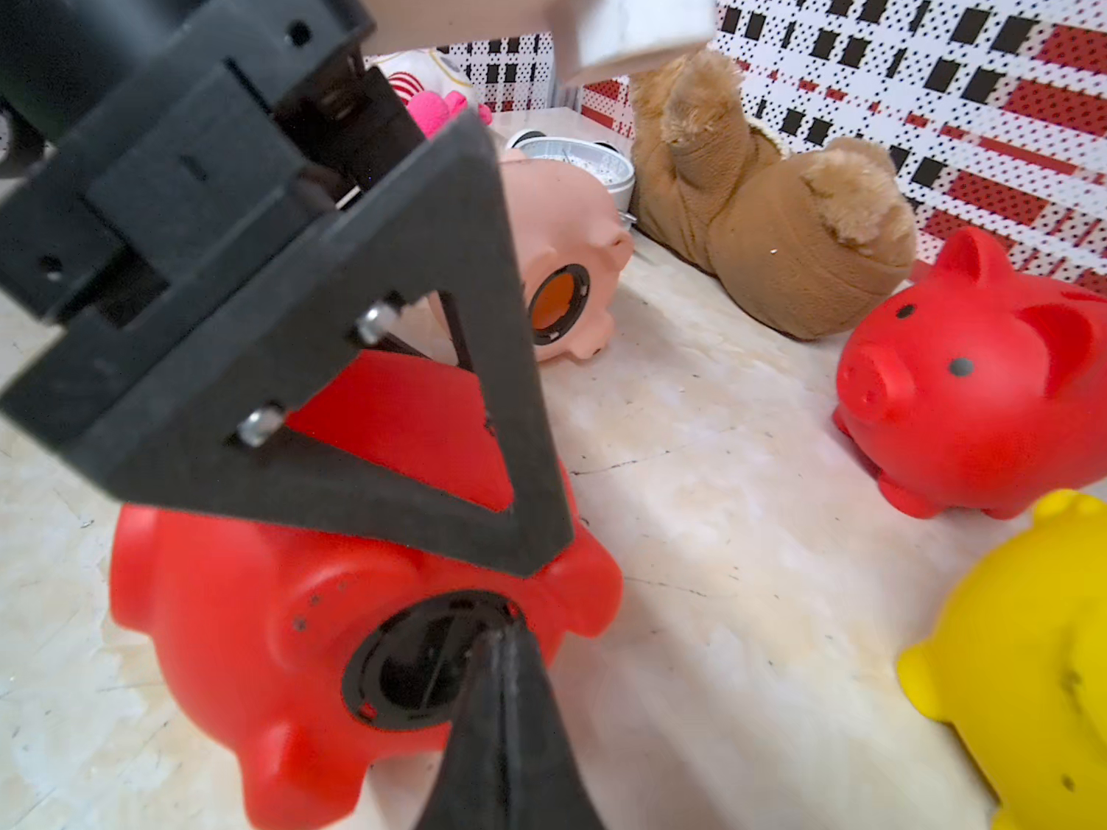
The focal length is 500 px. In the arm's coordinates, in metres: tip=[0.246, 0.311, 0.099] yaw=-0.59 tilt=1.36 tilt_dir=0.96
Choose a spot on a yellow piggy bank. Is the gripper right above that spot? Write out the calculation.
Yellow piggy bank: at (1057, 664)
Spot straight below the gripper: (465, 815)
Gap right in the picture ~ 0.158 m
Gap up in the picture ~ 0.023 m
Picture right, in the arm's axes = (cos(yaw), sin(yaw)) = (cos(-0.59), sin(-0.59)) = (0.831, -0.556)
Picture up, in the arm's axes = (-sin(yaw), cos(yaw)) = (0.556, 0.831)
Move = gap right * picture right + gap up * picture up = 0.158 * (0.831, -0.556) + 0.023 * (0.556, 0.831) = (0.144, -0.069) m
Goal = tip + move = (0.246, 0.311) + (0.144, -0.069) = (0.390, 0.242) m
Distance to move = sqrt(0.144**2 + (-0.069)**2) = 0.160 m
Lined up (within 0.02 m)? 0.160 >= 0.02, so no
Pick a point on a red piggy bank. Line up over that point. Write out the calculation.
Red piggy bank: at (1003, 378)
Spot straight below the gripper: (465, 815)
Gap right in the picture ~ 0.203 m
Gap up in the picture ~ 0.119 m
Picture right, in the arm's axes = (cos(yaw), sin(yaw)) = (cos(-0.59), sin(-0.59)) = (0.831, -0.556)
Picture up, in the arm's axes = (-sin(yaw), cos(yaw)) = (0.556, 0.831)
Move = gap right * picture right + gap up * picture up = 0.203 * (0.831, -0.556) + 0.119 * (0.556, 0.831) = (0.235, -0.014) m
Goal = tip + move = (0.246, 0.311) + (0.235, -0.014) = (0.481, 0.297) m
Distance to move = sqrt(0.235**2 + (-0.014)**2) = 0.235 m
Lined up before the move (within 0.02 m)? 0.235 >= 0.02, so no
